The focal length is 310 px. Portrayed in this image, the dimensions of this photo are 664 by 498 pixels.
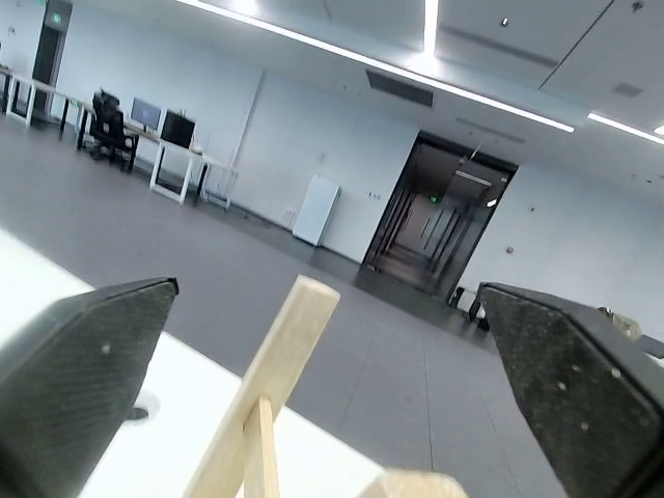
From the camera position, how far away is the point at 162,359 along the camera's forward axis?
1.454ft

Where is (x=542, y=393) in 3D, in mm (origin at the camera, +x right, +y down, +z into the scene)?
(46, 27, 68)

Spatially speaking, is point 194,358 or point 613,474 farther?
point 194,358

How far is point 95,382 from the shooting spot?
6.2cm

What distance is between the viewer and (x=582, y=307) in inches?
2.59

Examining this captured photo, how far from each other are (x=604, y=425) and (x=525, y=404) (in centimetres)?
2.4

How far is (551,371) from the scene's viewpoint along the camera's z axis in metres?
0.065

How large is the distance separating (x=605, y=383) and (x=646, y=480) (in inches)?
0.60

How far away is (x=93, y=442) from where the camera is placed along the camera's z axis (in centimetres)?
6.3

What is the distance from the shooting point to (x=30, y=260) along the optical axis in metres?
0.533

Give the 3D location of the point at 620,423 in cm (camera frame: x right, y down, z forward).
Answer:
(4.6, 2.5, 4.9)

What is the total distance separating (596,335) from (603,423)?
0.015 meters

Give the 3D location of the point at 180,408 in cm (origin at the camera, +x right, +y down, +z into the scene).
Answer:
(-18.0, 16.9, 37.7)

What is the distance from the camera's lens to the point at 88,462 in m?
0.062

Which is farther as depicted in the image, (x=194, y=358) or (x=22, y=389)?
(x=194, y=358)

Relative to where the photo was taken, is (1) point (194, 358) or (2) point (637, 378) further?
(1) point (194, 358)

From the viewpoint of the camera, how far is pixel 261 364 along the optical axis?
0.507ft

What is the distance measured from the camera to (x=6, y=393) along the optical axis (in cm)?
4.4

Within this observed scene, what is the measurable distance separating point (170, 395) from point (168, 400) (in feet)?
0.034

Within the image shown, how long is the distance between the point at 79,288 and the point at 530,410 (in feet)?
2.100
